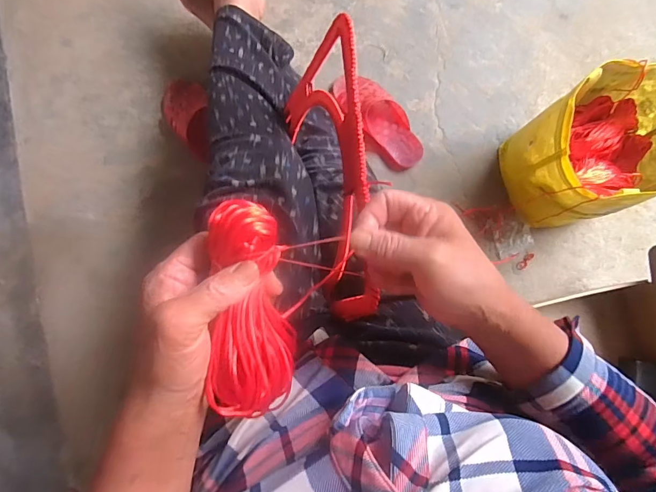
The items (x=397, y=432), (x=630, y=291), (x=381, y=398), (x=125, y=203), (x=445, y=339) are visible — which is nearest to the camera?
(x=397, y=432)

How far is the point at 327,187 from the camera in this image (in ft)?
1.793

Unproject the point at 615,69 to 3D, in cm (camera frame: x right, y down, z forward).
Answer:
(46.6, -28.5, 61.5)

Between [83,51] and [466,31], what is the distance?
0.788 metres

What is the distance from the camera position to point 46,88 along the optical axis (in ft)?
2.787

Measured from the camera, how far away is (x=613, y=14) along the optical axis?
2.817ft

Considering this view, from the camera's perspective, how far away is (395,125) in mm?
823

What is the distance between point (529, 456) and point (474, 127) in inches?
28.71

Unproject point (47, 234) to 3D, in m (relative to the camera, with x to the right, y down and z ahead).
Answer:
(-0.518, -0.020, 0.810)

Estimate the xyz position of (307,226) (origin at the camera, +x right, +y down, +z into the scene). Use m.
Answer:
(-0.025, -0.025, 0.529)

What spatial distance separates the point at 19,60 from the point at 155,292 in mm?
863

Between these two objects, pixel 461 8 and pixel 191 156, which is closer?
pixel 191 156

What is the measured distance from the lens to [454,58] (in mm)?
849

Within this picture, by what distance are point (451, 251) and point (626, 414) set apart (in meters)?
0.185

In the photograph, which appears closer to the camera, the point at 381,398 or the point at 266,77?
the point at 381,398

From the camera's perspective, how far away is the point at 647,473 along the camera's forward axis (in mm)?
275

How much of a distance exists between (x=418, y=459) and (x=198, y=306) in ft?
0.568

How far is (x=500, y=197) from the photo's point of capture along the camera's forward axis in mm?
800

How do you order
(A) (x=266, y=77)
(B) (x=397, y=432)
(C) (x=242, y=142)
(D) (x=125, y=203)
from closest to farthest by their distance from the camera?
1. (B) (x=397, y=432)
2. (C) (x=242, y=142)
3. (A) (x=266, y=77)
4. (D) (x=125, y=203)

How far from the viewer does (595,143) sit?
666 millimetres

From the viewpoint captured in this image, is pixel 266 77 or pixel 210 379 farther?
pixel 266 77

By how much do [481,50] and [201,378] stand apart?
2.861ft

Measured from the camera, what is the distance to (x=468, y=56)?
84.9 cm
